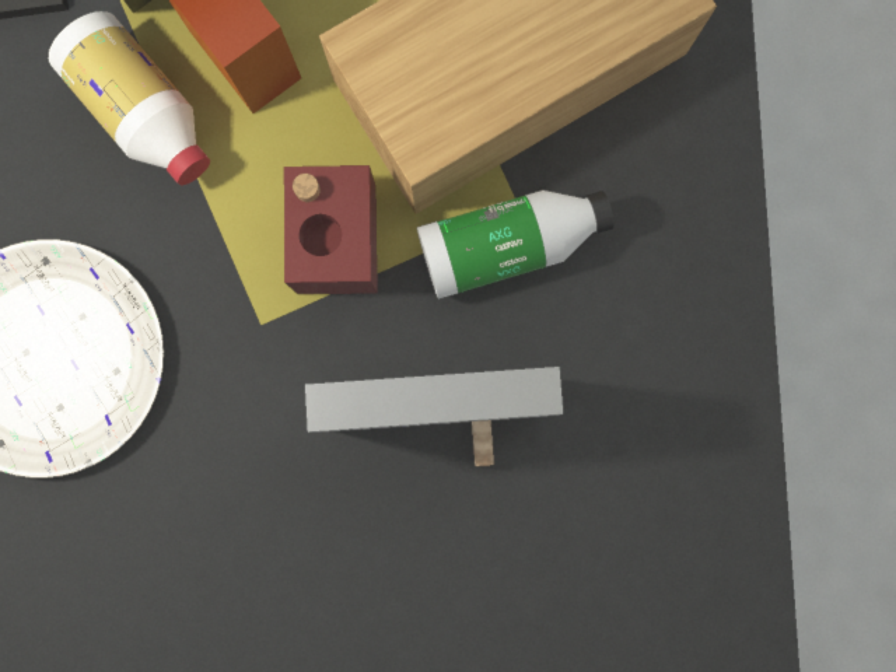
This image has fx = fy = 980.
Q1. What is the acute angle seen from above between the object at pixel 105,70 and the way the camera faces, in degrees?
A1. About 41 deg

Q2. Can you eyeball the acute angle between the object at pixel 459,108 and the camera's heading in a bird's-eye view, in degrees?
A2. About 58 deg

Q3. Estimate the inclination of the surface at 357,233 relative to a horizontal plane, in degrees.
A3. About 0 deg

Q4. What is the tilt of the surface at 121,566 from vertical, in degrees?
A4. About 90 deg

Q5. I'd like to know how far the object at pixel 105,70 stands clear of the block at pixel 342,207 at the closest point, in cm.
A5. About 6 centimetres

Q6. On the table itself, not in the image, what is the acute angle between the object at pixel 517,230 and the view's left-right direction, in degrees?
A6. About 17 deg

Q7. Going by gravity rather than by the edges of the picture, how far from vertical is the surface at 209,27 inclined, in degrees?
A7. About 90 deg

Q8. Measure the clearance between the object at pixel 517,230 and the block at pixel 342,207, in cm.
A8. About 3 centimetres

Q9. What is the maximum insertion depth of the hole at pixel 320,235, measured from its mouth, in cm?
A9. About 2 centimetres

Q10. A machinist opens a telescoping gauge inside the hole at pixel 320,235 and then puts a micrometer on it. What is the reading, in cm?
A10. About 3 centimetres

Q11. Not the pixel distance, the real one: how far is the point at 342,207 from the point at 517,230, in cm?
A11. About 13 centimetres

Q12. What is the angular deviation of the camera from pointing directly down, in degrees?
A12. About 5 deg

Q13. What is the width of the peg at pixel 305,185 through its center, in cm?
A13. About 2 centimetres

